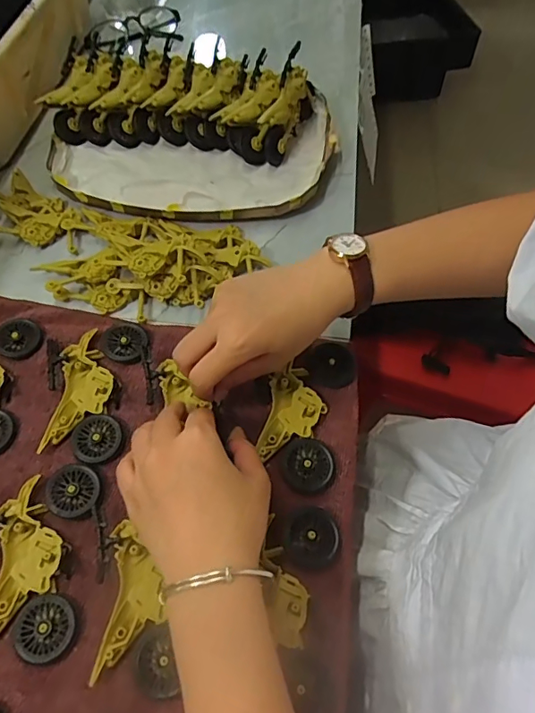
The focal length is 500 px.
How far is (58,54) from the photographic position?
2.003ft

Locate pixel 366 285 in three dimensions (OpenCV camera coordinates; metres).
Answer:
(0.066, -0.048, 0.338)

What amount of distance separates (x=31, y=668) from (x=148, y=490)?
133mm

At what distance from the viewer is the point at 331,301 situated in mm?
335

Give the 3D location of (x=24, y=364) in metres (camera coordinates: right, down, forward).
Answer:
(-0.198, 0.007, 0.401)

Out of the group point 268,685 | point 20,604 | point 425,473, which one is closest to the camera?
point 268,685

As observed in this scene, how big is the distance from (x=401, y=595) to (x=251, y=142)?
437 mm

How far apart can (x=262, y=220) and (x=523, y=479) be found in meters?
0.351

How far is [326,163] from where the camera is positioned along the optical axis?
1.696ft

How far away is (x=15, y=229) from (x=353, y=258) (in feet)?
1.100

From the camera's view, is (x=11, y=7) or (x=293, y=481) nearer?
(x=293, y=481)

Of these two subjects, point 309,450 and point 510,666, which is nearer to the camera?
point 510,666

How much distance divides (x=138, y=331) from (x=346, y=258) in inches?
7.31

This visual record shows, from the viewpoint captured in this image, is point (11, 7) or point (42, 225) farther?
point (11, 7)

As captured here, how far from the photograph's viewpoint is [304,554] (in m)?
0.325

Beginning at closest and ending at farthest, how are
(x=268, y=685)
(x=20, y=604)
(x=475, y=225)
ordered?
1. (x=268, y=685)
2. (x=20, y=604)
3. (x=475, y=225)

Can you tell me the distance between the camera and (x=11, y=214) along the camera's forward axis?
0.471 meters

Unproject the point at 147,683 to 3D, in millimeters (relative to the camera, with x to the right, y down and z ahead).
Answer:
(-69, 188, 287)

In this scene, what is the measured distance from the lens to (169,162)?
0.538m

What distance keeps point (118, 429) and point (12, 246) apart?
23.9 cm

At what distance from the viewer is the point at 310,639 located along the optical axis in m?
0.303

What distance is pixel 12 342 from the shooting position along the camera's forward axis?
409mm

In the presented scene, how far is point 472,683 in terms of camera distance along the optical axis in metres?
0.216
